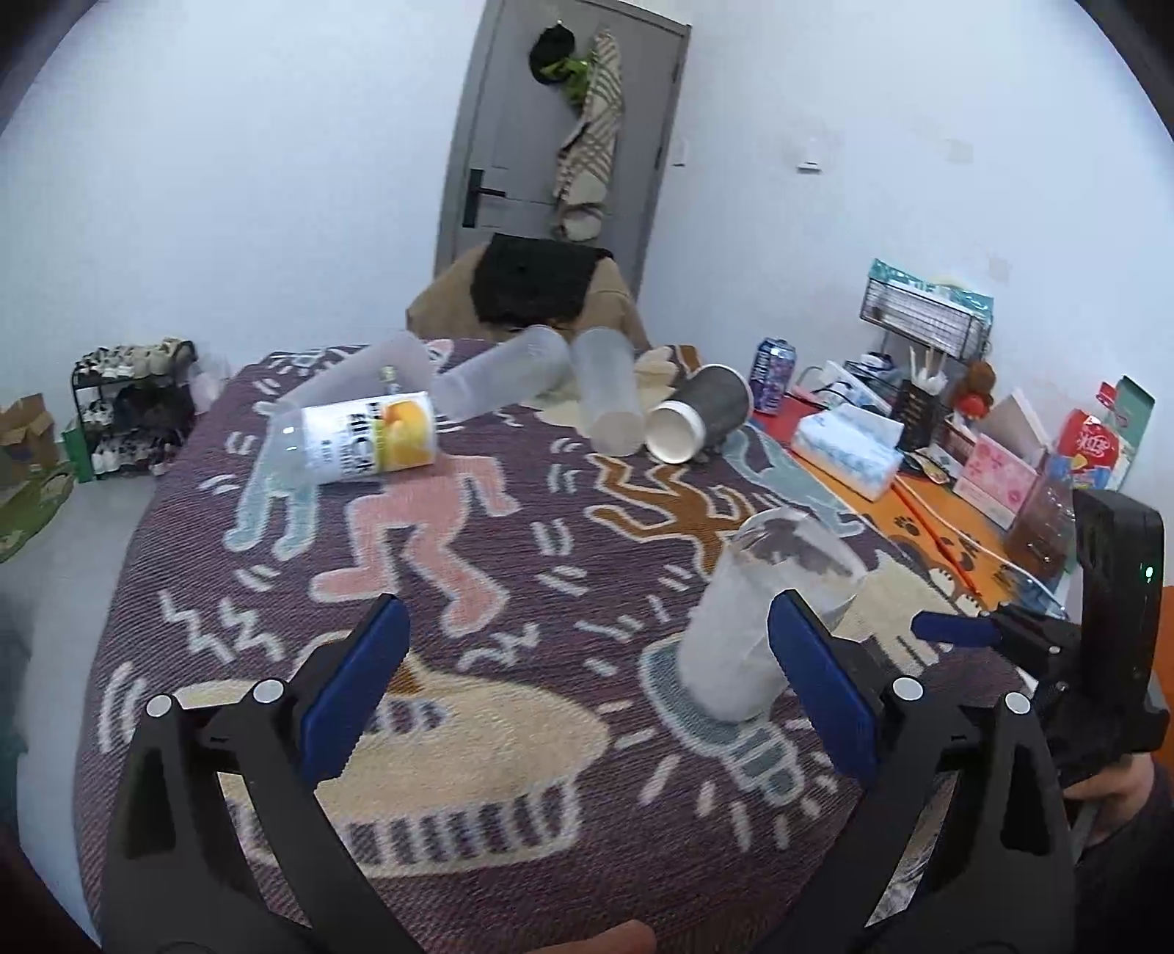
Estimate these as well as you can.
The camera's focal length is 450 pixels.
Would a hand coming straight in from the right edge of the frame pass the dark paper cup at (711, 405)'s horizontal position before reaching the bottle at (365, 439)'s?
Yes.
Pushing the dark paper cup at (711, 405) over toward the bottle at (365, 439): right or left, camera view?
Left.
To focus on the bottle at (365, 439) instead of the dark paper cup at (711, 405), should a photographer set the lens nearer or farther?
Nearer.
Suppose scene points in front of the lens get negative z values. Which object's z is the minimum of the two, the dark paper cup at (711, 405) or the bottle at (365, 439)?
The dark paper cup.
